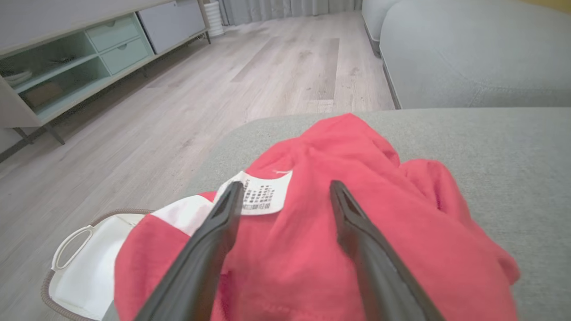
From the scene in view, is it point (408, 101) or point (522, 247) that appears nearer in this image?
point (522, 247)

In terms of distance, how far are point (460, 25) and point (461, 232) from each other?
0.823 m

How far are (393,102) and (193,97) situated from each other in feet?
3.807

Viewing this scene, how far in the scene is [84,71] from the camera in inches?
55.50

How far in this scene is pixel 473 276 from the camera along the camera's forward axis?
7.3 cm

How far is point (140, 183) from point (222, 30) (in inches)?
100.73

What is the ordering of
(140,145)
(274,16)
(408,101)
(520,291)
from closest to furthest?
(520,291) → (408,101) → (140,145) → (274,16)

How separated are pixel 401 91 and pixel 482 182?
2.255 ft

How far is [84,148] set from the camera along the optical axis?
3.676 ft

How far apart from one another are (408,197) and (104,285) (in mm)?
678

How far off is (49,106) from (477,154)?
6.015 feet

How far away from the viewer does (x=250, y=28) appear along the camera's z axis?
2.806 meters

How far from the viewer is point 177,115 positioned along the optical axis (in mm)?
1235

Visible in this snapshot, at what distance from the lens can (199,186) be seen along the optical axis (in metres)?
0.266

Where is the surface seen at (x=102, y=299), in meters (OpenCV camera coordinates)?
(-0.409, 0.289, 0.465)

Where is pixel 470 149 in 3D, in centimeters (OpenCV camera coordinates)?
(19.7, -2.2, 22.6)

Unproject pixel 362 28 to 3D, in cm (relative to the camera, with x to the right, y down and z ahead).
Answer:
(74.6, -138.2, 207.8)

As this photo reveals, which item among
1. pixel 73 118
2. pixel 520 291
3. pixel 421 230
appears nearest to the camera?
pixel 421 230

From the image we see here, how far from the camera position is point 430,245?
0.083m

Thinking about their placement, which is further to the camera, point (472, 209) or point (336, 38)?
point (336, 38)

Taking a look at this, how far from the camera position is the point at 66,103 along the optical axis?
116.9 cm

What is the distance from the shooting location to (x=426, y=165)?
0.477 feet
